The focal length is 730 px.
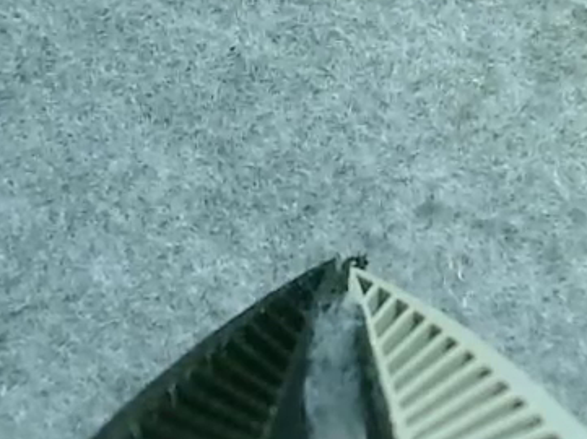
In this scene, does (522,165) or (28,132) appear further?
(28,132)

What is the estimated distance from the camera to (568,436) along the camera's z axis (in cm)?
8.6

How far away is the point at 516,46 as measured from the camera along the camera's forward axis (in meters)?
0.165

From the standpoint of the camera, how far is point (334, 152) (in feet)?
0.556

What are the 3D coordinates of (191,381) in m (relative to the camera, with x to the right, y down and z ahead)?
(-0.014, 0.022, 0.104)

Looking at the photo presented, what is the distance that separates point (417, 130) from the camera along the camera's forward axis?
166mm

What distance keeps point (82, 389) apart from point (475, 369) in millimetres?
103

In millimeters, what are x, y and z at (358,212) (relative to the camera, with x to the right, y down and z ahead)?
(15, -2, 166)

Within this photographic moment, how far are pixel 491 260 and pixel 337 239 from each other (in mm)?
35

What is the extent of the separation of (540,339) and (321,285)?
55mm

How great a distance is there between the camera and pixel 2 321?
179 millimetres

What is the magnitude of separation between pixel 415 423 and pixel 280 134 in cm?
9.3

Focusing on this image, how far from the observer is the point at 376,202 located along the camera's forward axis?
16.6 cm

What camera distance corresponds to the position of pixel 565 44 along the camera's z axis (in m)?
0.163

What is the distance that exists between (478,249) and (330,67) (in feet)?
0.181

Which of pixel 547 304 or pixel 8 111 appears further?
pixel 8 111

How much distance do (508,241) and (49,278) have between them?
0.105 meters

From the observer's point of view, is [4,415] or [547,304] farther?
[4,415]

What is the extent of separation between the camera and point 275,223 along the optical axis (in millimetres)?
170

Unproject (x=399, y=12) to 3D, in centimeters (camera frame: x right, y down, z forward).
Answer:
(2.5, -4.9, 17.1)

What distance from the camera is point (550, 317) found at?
0.155m
